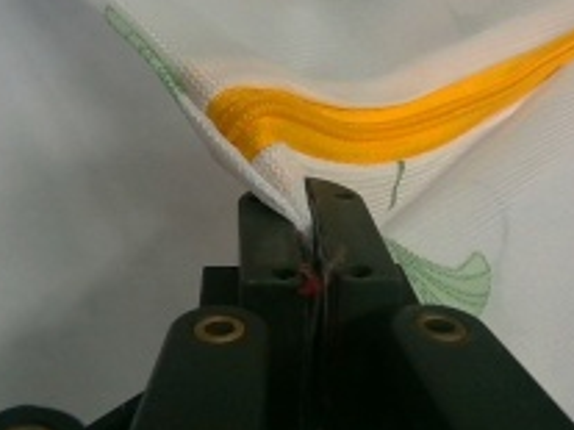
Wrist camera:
<question>Distance from pixel (109, 259) to pixel (29, 339)?
[A] 2.4 cm
[B] 8.1 cm
[C] 4.4 cm
[D] 1.3 cm</question>
<answer>[A] 2.4 cm</answer>
<question>how far away is pixel (403, 215) from the camera in this shot
[A] 12.3 cm
[B] 8.5 cm
[C] 17.7 cm</question>
<answer>[C] 17.7 cm</answer>
<question>What's the distance from my viewpoint to pixel (29, 339)?
[A] 11.4 cm
[B] 20.0 cm
[C] 34.8 cm
[D] 6.6 cm</question>
<answer>[A] 11.4 cm</answer>
<question>Determine whether pixel (403, 373) is positioned at a distance of less than 13 cm from the camera.
[A] No
[B] Yes</question>
<answer>[B] Yes</answer>
